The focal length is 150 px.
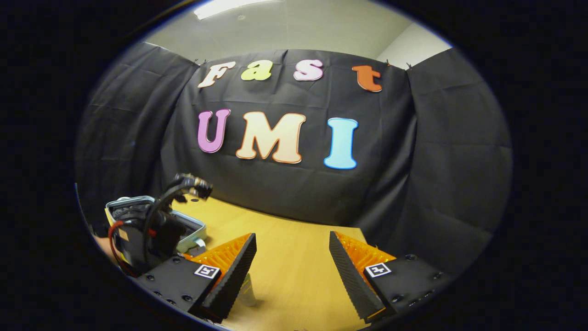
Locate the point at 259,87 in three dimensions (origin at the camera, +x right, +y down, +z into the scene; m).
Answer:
(-0.223, -0.595, 0.793)

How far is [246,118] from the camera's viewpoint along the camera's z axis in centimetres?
79.2

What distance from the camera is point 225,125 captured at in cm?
80.1

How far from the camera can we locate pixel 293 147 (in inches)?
30.37

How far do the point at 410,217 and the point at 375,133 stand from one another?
0.592m

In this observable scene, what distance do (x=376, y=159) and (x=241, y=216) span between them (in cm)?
81.1

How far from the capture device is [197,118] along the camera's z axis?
831 mm

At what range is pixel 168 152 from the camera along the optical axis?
872 mm

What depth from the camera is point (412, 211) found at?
0.602 metres

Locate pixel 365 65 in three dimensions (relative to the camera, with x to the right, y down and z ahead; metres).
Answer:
(0.501, -0.828, 0.696)

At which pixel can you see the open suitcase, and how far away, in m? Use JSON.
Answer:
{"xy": [193, 228], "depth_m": 0.412}

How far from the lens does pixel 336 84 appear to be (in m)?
0.735

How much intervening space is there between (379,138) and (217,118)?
988mm

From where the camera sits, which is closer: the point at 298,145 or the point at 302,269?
the point at 302,269

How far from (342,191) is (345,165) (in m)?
0.160

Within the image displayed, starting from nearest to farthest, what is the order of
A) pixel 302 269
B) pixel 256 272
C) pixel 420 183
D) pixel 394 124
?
pixel 256 272, pixel 302 269, pixel 420 183, pixel 394 124

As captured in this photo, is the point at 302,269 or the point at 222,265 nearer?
the point at 222,265

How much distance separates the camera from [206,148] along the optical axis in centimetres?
81.9
